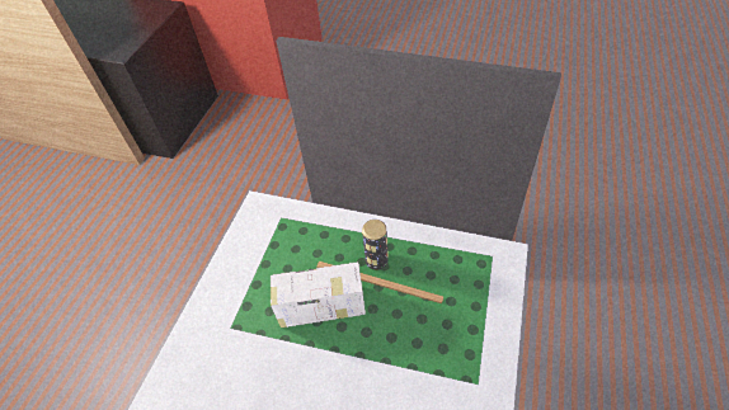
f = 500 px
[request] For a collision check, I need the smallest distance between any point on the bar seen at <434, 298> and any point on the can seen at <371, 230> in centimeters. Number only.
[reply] 1.8
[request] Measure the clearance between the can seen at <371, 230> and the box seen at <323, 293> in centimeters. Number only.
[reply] 4.7
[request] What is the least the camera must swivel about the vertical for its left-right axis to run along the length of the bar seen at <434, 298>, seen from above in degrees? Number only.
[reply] 20
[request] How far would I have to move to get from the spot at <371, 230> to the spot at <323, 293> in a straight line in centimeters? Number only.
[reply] 16.5
